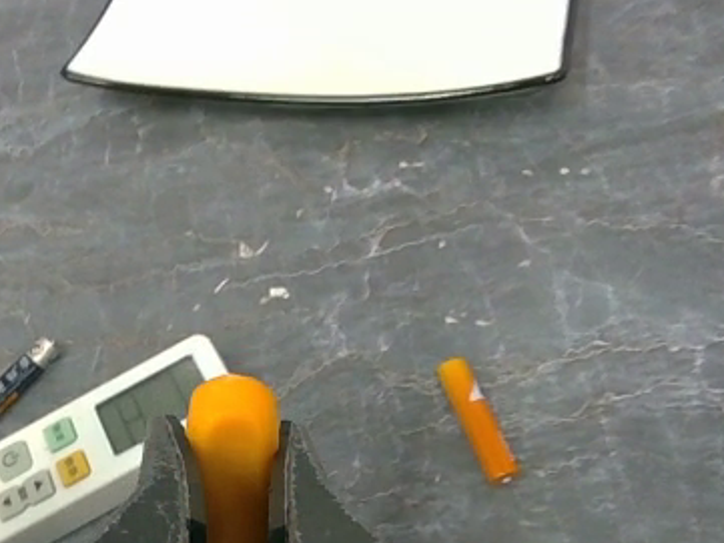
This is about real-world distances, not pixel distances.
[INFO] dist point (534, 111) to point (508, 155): 2.5 cm
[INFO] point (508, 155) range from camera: 32.0 cm
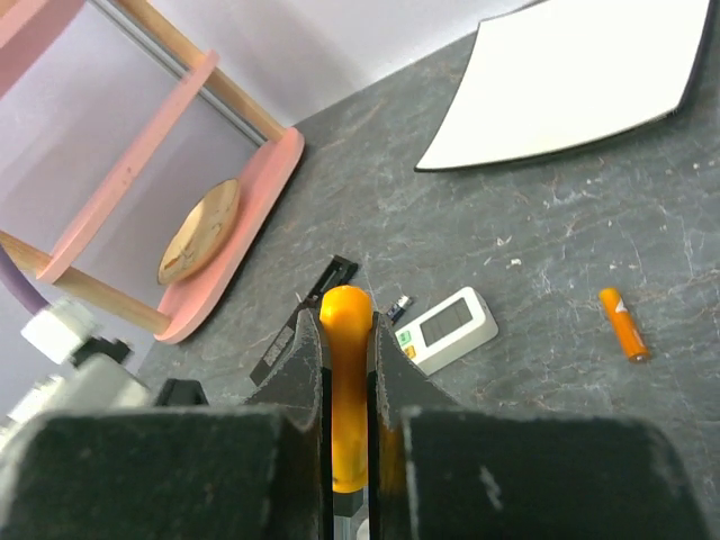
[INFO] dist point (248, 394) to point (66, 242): 28.7 cm
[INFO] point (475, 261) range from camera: 33.4 cm
